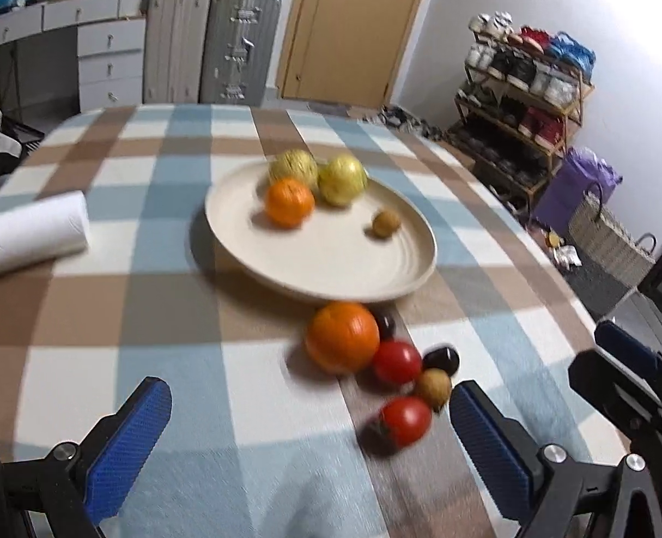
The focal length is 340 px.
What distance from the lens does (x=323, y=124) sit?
541 mm

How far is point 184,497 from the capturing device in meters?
0.121

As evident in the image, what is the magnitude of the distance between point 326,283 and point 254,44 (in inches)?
65.37

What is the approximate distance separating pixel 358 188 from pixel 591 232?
0.990m

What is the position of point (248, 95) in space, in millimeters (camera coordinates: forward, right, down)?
(1589, -428, -934)

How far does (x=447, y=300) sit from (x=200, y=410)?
21.4 centimetres

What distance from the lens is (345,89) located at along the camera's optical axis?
2.323 m

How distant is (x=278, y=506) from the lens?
0.132 meters

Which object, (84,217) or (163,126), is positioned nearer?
(84,217)

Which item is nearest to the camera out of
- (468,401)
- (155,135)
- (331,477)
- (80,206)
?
(468,401)

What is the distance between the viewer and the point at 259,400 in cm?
17.3

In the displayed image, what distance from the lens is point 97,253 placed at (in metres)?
0.214

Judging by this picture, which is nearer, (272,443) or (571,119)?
(272,443)

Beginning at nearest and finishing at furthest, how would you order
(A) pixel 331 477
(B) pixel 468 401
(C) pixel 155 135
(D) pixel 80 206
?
(B) pixel 468 401 < (A) pixel 331 477 < (D) pixel 80 206 < (C) pixel 155 135

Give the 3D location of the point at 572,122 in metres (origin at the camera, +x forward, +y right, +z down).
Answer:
(1.197, 1.184, -0.716)

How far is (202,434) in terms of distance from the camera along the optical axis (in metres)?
0.148

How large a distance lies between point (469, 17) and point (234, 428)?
100.42 inches

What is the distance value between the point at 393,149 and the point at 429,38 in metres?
2.266

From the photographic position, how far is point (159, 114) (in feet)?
1.442

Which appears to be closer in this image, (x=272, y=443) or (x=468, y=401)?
(x=468, y=401)

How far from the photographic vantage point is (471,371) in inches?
8.93

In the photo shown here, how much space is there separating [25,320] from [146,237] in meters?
0.120

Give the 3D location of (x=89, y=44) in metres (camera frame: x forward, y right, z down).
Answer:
(1.009, -1.117, -1.099)
